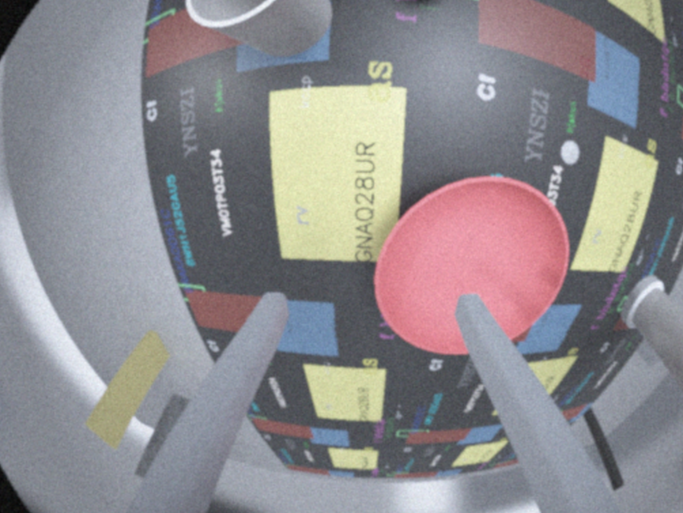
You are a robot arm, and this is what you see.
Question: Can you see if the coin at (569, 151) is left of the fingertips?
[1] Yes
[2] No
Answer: [2]

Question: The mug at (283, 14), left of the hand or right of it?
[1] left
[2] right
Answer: [1]

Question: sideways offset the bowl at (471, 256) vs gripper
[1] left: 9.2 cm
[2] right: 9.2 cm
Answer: [2]

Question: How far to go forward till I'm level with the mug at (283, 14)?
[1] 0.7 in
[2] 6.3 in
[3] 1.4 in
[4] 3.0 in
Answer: [4]

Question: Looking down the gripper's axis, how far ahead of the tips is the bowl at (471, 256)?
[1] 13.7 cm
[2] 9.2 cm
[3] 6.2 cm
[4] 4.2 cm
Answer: [1]

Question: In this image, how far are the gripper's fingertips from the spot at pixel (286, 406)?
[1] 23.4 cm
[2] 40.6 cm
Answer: [2]

